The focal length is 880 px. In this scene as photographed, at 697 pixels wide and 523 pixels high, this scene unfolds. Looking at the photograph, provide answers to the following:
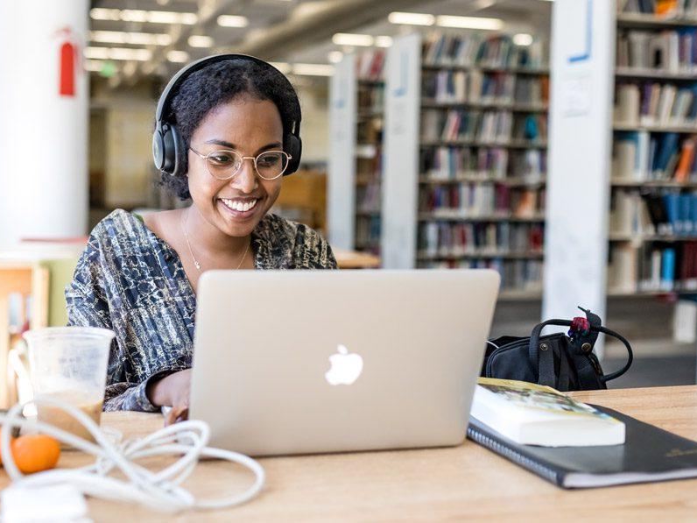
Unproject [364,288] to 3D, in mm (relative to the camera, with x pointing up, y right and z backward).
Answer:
(-29, 17, -951)

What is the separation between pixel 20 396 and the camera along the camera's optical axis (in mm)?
2876

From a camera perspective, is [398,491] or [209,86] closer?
[398,491]

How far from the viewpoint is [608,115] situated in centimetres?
468

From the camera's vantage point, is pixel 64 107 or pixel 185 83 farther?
pixel 64 107

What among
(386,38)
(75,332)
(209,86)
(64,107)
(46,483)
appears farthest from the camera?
(386,38)

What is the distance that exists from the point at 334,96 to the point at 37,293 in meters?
4.95

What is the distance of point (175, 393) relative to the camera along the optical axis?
4.11ft

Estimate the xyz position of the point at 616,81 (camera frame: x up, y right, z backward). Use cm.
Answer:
(104, 155, -523)

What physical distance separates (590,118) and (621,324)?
1837 millimetres

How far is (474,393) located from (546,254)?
4213 millimetres

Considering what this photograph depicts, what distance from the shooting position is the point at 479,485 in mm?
968

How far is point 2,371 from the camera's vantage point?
3.01m

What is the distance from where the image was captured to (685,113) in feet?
17.2

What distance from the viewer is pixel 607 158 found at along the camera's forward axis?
470 cm

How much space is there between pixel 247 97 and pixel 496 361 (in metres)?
0.68

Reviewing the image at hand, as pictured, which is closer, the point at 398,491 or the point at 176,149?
the point at 398,491

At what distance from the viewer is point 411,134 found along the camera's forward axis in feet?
21.4

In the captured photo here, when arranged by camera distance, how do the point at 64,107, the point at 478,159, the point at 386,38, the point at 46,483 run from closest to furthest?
the point at 46,483 < the point at 64,107 < the point at 478,159 < the point at 386,38

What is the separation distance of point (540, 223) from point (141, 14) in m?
6.45

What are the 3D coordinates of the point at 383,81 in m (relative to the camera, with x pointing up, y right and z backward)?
(1.45, 0.28, -7.12)

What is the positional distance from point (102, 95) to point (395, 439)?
706 inches

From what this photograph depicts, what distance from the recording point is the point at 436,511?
88cm
